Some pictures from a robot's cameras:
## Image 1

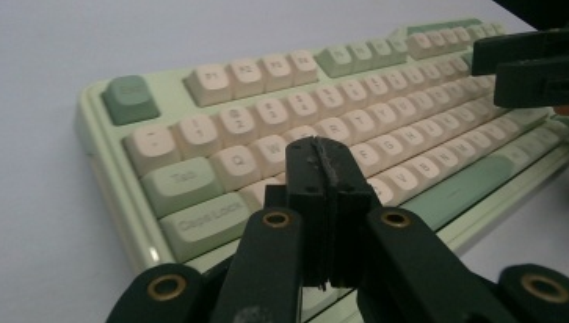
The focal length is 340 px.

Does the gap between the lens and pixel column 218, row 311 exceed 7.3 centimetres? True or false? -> False.
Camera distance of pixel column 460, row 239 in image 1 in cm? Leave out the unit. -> 16.3
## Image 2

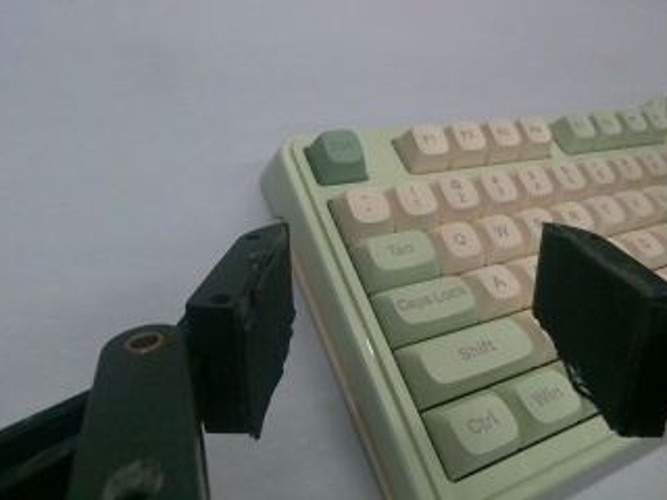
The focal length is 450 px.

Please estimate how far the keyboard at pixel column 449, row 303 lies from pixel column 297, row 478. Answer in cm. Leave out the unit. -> 6.7
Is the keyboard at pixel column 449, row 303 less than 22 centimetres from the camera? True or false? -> True.
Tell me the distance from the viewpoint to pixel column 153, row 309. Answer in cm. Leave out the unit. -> 15.4
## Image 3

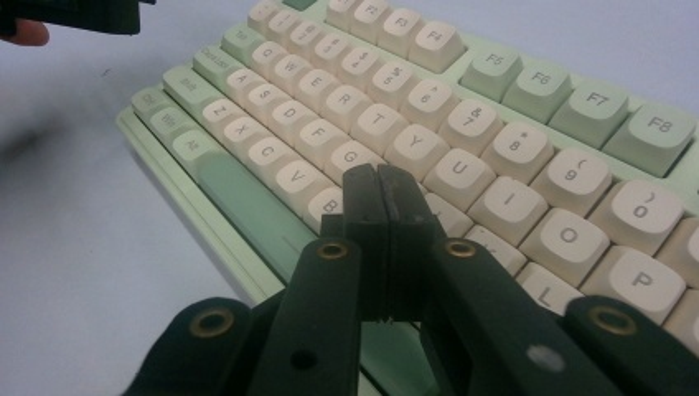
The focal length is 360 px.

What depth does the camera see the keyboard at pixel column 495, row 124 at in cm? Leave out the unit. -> 12.2
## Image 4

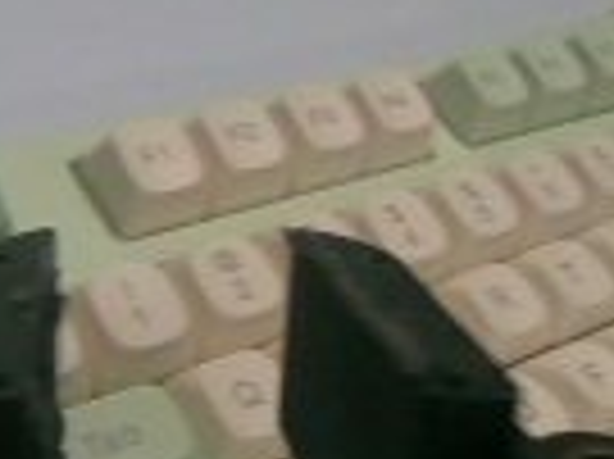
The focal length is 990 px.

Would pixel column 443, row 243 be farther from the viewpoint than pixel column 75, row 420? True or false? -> True.
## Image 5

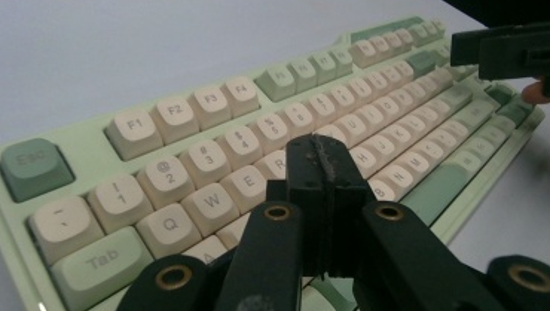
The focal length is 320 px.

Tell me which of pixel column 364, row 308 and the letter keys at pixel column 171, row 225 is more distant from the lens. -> letter keys at pixel column 171, row 225
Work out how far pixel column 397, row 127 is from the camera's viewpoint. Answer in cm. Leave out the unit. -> 19.3
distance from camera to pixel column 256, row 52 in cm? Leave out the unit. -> 26.3
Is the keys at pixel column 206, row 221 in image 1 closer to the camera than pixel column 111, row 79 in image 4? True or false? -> True.
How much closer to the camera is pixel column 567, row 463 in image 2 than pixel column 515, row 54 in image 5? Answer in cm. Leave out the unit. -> 5.8
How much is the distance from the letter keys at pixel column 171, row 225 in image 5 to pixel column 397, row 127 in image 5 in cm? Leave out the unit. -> 14.1
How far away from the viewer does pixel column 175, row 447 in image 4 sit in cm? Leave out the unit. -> 13.5
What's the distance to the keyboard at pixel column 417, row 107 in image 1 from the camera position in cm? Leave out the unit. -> 20.7
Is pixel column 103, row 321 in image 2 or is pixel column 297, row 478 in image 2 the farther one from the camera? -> pixel column 103, row 321 in image 2
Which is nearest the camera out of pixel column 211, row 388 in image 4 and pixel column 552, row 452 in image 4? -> pixel column 552, row 452 in image 4
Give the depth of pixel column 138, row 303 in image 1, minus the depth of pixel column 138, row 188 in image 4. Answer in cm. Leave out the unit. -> -10.9
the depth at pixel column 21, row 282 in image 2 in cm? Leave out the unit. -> 15.3
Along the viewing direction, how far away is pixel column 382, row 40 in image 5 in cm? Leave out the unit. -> 24.4
